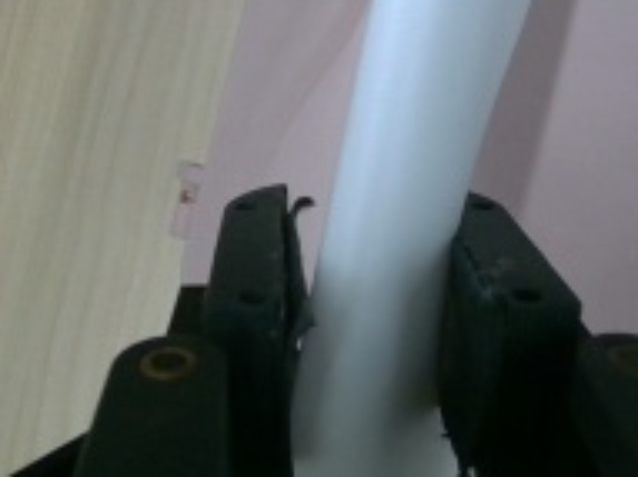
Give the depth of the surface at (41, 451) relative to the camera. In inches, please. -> About 13.1 inches.
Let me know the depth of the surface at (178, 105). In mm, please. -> Around 314 millimetres.
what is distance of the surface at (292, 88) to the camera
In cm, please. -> 30.7 centimetres or so.
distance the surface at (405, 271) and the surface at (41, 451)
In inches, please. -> About 11.6 inches, straight-line.
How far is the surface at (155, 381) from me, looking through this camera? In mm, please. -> The surface at (155, 381) sits about 69 millimetres away.
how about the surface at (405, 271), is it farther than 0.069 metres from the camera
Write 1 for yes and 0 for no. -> 1
